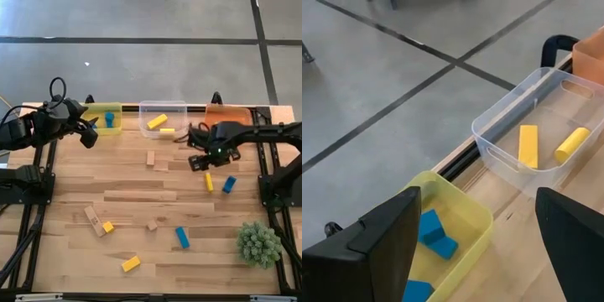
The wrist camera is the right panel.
the yellow bin at (x=470, y=213) up/down offset (gripper frame) (cm) = down 15.0
the yellow bin at (x=470, y=213) distance along gripper axis (cm) = 22.7
